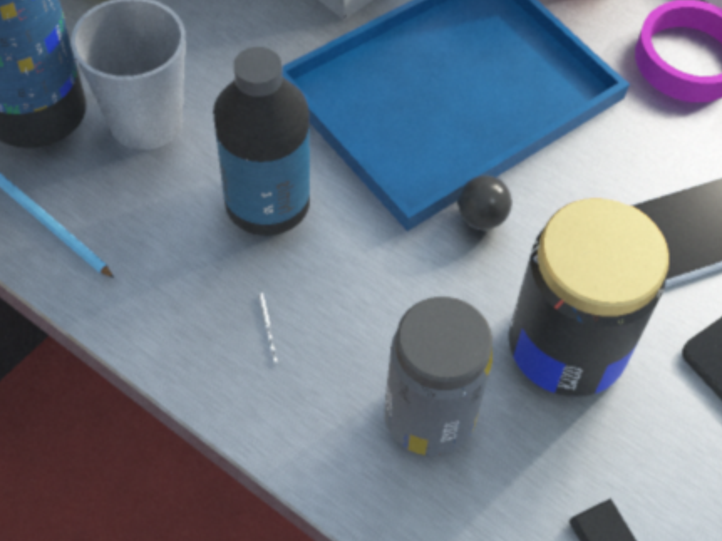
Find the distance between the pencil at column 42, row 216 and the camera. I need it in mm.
Roughly 803 millimeters

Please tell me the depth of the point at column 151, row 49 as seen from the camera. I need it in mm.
Roughly 833 millimeters

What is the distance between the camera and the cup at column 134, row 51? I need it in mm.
Roughly 835 millimeters

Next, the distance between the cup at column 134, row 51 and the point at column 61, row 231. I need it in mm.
Roughly 147 millimeters

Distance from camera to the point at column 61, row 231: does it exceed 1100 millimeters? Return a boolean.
False

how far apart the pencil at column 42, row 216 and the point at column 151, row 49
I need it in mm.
Roughly 147 millimeters

